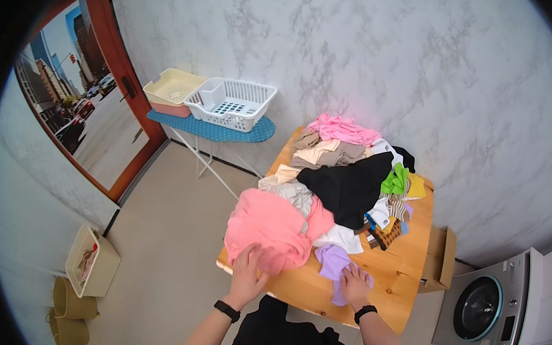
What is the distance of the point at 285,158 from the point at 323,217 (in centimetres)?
29.6

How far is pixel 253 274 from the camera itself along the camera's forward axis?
426 millimetres

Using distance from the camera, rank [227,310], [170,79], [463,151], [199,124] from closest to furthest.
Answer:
[227,310], [463,151], [199,124], [170,79]

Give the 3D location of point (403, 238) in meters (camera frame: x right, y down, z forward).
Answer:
(0.481, 0.241, 0.614)

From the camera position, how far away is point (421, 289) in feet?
2.520

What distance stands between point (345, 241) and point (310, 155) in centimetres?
33.2

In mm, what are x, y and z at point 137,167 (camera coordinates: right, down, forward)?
(-1485, -86, 1767)

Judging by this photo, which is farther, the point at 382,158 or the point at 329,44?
the point at 382,158

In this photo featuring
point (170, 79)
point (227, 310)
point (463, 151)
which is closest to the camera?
point (227, 310)

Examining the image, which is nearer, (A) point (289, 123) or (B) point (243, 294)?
(B) point (243, 294)

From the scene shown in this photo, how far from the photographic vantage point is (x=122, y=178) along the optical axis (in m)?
1.578

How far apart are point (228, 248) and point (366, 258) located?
0.491 m

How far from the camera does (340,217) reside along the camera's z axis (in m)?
0.622

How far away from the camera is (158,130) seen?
1.890 meters

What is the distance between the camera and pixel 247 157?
149.3 centimetres

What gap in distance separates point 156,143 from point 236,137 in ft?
5.156

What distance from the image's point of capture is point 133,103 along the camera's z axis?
1.367m

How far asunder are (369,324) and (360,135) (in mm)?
662

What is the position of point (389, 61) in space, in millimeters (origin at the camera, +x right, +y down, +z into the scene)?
(373, -390, 523)

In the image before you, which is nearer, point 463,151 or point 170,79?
point 463,151

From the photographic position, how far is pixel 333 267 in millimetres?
573

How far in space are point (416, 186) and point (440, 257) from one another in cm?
57.6

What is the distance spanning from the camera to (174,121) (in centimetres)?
100.0
